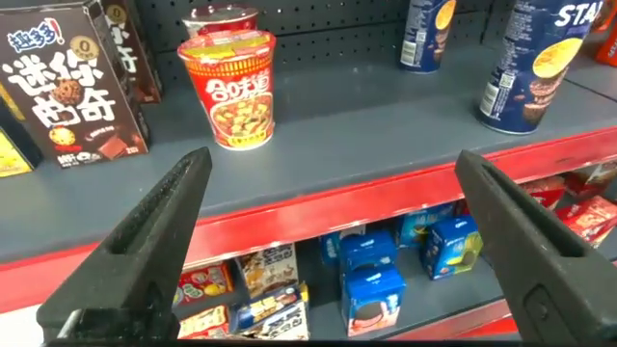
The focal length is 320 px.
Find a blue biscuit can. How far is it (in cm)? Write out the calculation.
Pixel: (549, 24)
Opposite edges: (502, 41), (564, 74)
Apparent span = √((564 - 502)² + (74 - 41)²) = 70 px
True span ≈ 6.9 cm
Depth = focal length × true span / apparent span = 320 × 6.9 / 70 = 31.5 cm
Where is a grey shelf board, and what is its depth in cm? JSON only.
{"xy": [376, 121], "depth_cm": 38.9}
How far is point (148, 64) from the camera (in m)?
0.413
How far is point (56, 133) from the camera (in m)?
0.307
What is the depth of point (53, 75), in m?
0.275
